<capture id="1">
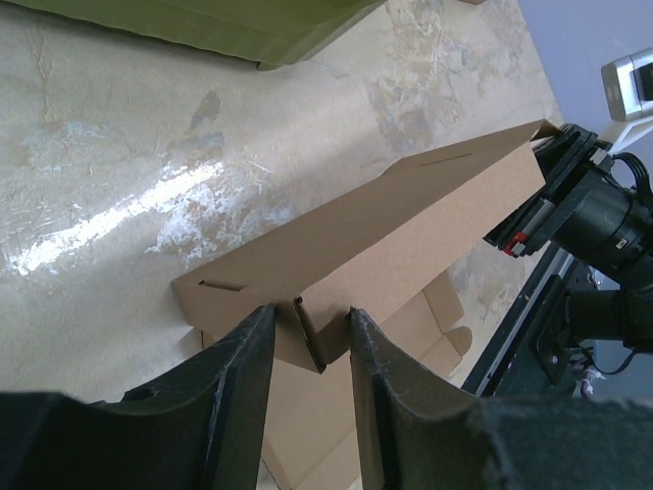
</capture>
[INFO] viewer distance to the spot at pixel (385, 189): 26 cm
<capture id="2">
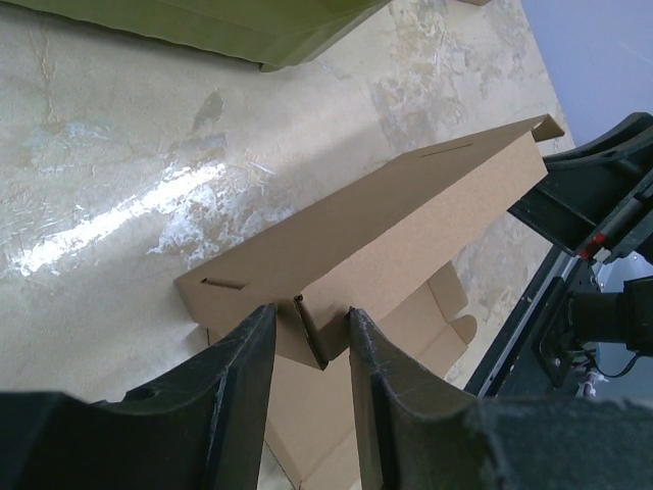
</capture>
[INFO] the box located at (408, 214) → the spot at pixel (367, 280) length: 4 cm
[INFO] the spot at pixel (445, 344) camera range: 38 cm
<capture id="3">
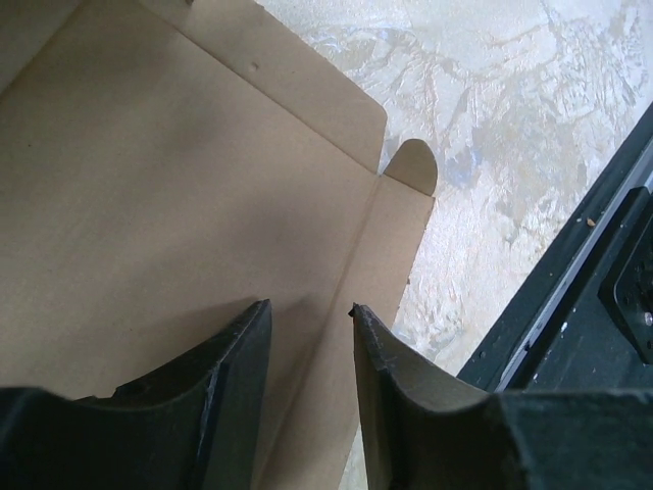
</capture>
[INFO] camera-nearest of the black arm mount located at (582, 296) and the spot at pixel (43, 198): the spot at pixel (43, 198)
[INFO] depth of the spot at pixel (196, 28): 15 cm
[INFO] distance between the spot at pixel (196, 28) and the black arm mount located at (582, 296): 27 cm
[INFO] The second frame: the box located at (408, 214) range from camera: 18 cm
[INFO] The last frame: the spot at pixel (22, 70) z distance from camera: 12 cm
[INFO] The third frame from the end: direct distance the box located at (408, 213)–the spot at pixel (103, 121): 18 cm
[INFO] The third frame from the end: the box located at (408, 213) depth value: 19 cm
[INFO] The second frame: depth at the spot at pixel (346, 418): 30 cm
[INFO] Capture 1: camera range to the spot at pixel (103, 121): 23 cm
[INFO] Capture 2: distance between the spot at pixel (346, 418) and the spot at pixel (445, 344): 13 cm
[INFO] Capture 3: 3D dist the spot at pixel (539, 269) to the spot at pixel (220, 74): 22 cm
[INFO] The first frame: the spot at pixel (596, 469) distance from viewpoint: 3 cm
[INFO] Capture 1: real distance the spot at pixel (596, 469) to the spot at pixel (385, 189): 24 cm
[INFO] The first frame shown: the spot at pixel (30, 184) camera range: 20 cm
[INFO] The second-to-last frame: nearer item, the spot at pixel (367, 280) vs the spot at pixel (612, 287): the spot at pixel (367, 280)
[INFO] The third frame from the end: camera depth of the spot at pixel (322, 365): 14 cm
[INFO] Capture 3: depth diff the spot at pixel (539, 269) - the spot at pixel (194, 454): 18 cm
